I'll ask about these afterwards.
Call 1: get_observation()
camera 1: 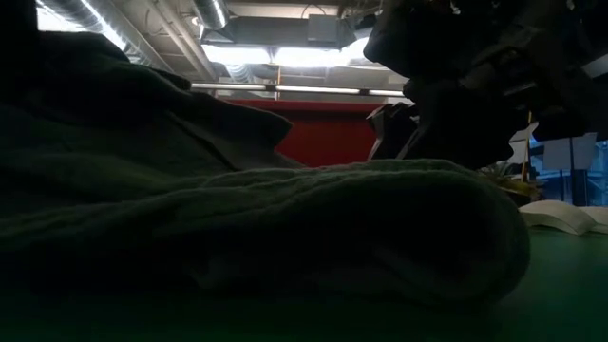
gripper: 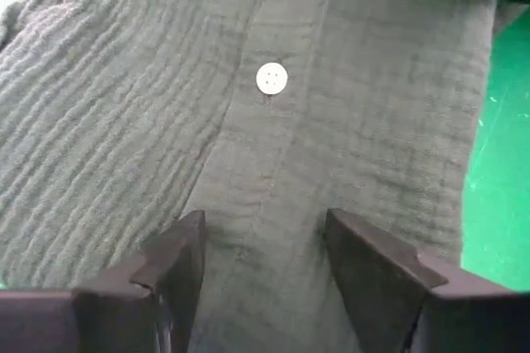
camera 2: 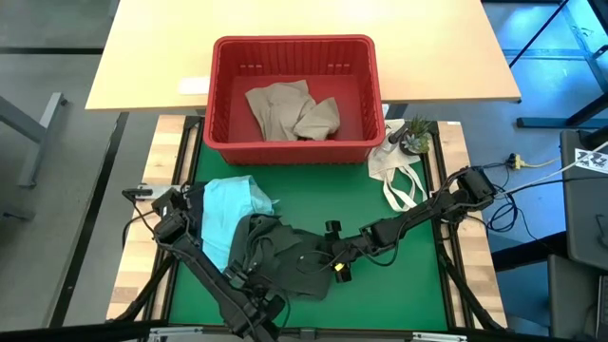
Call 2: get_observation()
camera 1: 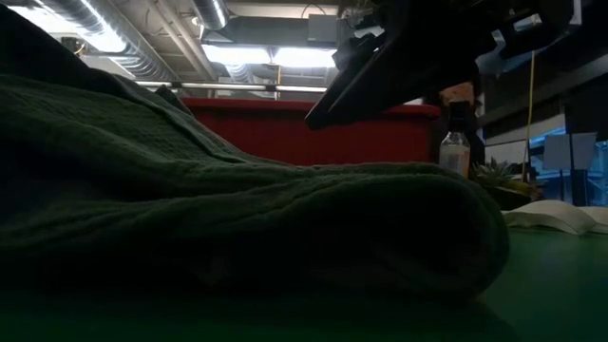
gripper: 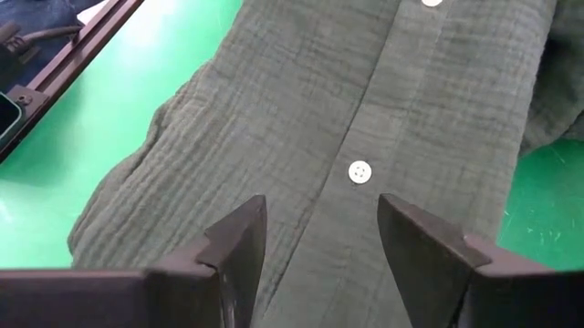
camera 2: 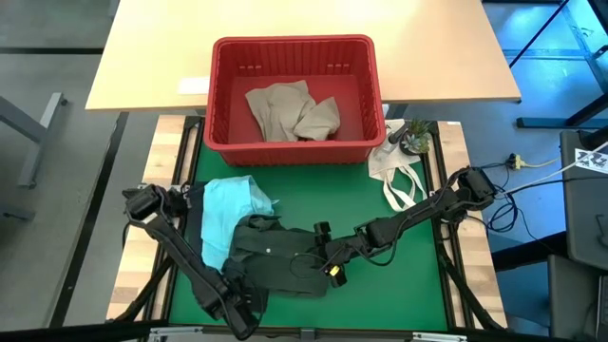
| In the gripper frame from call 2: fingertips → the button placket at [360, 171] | 4.3 cm |
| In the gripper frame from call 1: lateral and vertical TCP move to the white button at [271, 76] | 0.3 cm right, then 4.9 cm up |
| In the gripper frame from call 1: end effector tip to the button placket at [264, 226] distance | 0.7 cm |
